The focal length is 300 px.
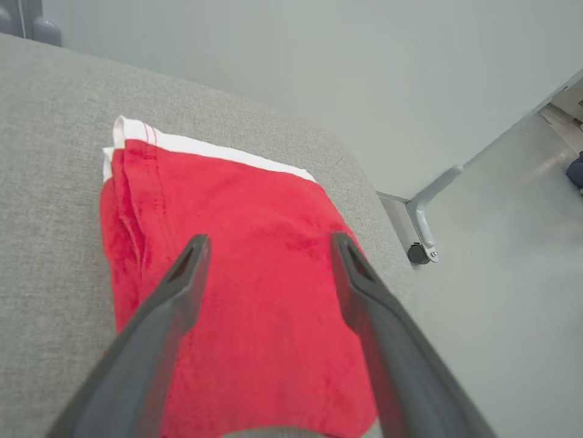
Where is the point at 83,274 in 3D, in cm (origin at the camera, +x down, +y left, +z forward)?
(2.8, 10.4, 13.9)

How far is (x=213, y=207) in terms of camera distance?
154 millimetres

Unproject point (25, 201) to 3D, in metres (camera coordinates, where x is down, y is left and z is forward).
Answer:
(-0.010, 0.141, 0.142)

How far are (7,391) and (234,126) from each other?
0.232 meters

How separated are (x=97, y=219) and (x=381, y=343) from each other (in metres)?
0.157

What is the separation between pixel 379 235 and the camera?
0.927 ft

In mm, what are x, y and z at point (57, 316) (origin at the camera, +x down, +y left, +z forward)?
(45, 107, 124)

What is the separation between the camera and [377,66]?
64.8cm

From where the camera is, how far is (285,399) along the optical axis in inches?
5.05

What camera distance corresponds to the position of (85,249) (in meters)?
0.145

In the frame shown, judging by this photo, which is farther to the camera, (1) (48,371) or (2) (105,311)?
(2) (105,311)

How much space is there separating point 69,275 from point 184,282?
9.6 centimetres

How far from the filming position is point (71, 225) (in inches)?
5.84

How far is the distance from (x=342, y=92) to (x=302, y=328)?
2.090 ft

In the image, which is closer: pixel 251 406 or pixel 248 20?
pixel 251 406

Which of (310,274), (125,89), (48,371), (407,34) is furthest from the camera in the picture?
(407,34)

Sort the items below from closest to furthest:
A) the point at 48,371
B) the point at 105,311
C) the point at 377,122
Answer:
the point at 48,371 < the point at 105,311 < the point at 377,122

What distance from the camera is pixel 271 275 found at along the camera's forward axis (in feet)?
0.501

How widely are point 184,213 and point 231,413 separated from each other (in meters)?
0.087

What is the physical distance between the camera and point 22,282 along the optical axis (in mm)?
124

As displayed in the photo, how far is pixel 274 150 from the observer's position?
275mm

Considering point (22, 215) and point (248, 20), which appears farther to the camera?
point (248, 20)

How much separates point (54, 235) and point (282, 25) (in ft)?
1.769
